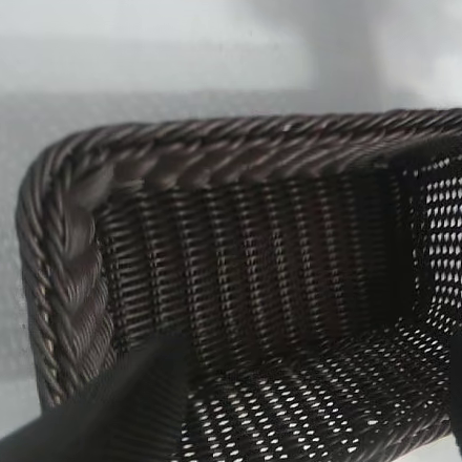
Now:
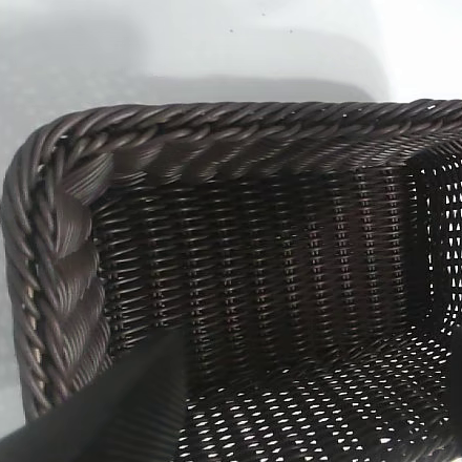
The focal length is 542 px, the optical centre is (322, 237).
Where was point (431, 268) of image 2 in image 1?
[415, 263]
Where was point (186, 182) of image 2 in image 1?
[181, 188]
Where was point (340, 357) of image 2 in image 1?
[331, 347]
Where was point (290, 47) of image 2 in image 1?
[277, 59]
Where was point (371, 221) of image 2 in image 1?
[356, 219]
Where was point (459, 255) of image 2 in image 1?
[441, 250]
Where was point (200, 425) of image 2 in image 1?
[199, 412]
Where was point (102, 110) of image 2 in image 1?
[104, 129]
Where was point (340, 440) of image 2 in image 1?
[331, 423]
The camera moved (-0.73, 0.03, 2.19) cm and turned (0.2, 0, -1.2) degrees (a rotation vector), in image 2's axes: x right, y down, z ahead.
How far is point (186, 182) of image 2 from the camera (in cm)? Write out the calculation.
Match in image 1: (181, 188)
Lens distortion: small
Corrected for the turn = (181, 188) rotated by (-0.2, 0, 1.2) degrees = (182, 187)
Parallax in y = 187 - 182 = 5 px, too small to triangulate
Depth by eye ≈ 28.4 cm
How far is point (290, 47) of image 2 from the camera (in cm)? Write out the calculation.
Match in image 1: (277, 59)
Lens distortion: small
Corrected for the turn = (277, 59) rotated by (-0.2, 0, 1.2) degrees = (281, 60)
Parallax in y = 60 - 47 = 13 px
Pixels from centre = 60 - 237 = -177 px
Depth = (focal length * move down - pixels from centre * move ahead) / parallax = (542 * 0.03 - (-177) * 2.19) / 13 = (16.26 - (-387.63)) / 13 = 403.89 / 13 = 31.1 cm
